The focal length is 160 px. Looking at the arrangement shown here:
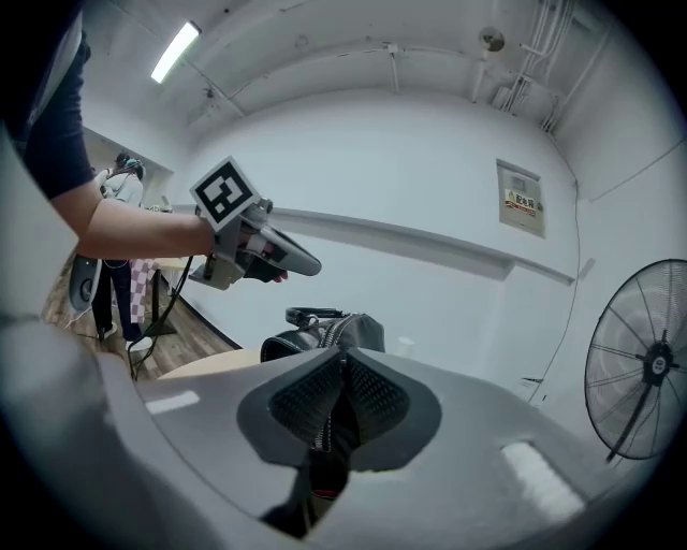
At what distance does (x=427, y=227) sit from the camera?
90.0 cm

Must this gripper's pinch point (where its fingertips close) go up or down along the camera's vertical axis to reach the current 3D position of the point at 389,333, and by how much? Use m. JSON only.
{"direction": "down", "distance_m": 0.374}

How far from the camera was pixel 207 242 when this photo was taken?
0.160m

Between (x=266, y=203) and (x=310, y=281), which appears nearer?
(x=266, y=203)

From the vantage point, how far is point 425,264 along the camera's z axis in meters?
1.000

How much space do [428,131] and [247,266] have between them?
1.479 metres

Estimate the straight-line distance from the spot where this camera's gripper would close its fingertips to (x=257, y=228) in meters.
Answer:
0.164

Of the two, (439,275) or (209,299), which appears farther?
(209,299)

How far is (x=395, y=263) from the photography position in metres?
1.058

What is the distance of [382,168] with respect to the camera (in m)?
1.001

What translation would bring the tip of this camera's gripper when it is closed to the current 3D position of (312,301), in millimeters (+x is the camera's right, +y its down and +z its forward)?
(-233, 181, 1106)

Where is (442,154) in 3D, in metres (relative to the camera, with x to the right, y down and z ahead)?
(0.686, -0.812, 0.883)

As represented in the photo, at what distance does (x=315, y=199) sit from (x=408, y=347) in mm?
1103

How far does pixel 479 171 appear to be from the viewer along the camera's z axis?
2.646 ft

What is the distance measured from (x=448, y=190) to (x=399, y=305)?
81.4 centimetres

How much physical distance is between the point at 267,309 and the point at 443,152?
1.863 metres

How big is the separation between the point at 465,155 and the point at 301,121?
152.1cm

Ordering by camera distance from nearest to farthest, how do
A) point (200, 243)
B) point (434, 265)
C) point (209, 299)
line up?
1. point (200, 243)
2. point (434, 265)
3. point (209, 299)

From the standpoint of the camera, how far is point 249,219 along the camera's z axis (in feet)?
0.585

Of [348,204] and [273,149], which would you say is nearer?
[348,204]

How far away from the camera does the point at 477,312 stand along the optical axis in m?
0.874

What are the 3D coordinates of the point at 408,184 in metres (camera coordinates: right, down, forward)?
(0.418, -0.564, 0.946)

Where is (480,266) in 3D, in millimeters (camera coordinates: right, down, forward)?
(896, -24, 885)

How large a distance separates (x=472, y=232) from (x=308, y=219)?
3.833 ft

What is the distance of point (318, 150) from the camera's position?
1.165m

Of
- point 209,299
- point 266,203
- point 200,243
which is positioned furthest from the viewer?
point 209,299

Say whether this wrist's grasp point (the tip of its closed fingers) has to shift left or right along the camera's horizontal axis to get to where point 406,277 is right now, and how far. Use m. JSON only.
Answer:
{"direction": "right", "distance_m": 0.417}
